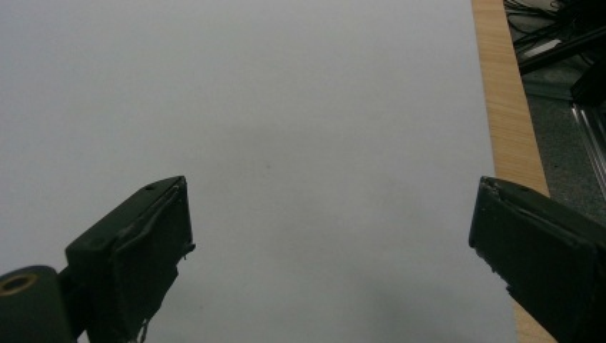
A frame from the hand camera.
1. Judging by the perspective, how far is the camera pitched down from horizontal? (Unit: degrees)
56
